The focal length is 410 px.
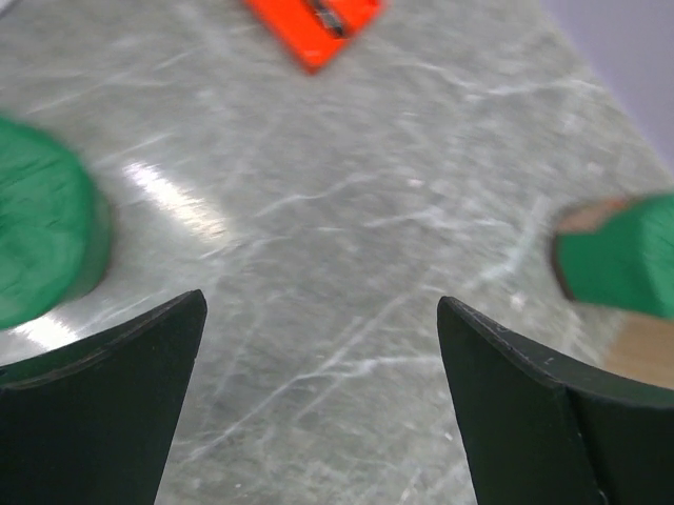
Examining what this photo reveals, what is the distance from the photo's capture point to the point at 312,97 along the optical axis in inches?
14.50

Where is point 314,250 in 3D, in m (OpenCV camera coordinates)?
(-0.019, -0.004, 0.368)

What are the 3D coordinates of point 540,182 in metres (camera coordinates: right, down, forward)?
(0.232, -0.082, 0.463)

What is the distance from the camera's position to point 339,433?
374 millimetres

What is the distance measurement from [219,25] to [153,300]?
0.23m

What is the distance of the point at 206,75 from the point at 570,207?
0.42 meters

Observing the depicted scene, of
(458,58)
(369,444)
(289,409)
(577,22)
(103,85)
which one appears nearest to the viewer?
(103,85)

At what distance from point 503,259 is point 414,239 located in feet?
0.37

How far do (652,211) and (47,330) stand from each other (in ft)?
1.67

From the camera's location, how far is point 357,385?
38.1 centimetres

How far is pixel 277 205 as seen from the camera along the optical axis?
0.36 meters

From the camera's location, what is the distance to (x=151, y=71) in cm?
32.2

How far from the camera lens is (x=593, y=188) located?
19.38 inches

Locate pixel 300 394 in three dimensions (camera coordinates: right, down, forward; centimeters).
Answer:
(-3.1, 12.2, 36.2)

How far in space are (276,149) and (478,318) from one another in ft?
0.91

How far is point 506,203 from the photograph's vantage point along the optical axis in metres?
0.45

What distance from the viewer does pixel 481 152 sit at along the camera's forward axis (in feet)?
1.42

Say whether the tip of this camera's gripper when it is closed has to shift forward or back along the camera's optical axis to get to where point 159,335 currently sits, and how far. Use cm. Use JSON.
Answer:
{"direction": "back", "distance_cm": 3.6}

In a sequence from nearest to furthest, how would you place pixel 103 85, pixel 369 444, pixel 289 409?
1. pixel 103 85
2. pixel 289 409
3. pixel 369 444

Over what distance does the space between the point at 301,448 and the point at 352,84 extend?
333 millimetres

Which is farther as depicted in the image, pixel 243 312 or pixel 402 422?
pixel 402 422

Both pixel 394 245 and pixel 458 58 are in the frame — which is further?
pixel 458 58

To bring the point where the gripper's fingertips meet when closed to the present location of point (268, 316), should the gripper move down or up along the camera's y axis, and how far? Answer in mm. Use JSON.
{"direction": "down", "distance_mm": 34}

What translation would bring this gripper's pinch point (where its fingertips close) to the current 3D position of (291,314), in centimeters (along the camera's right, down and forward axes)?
(-3.3, 3.4, 21.0)

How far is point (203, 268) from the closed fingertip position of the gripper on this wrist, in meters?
0.21

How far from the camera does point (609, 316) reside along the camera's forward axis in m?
0.50

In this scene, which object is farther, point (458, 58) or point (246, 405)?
point (458, 58)
